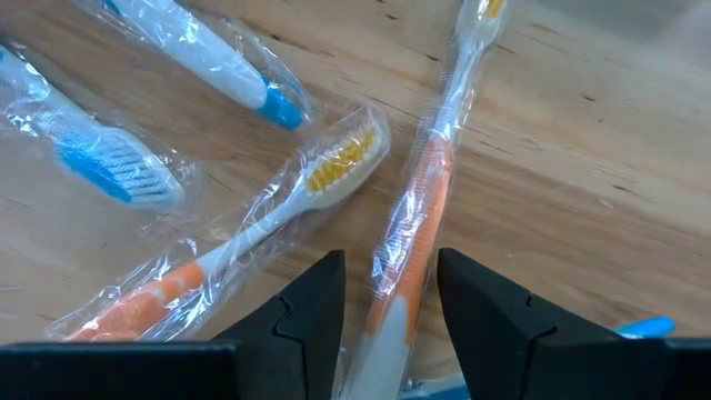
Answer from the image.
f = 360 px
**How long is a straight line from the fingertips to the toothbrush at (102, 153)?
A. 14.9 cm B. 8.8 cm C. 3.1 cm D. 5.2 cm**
B

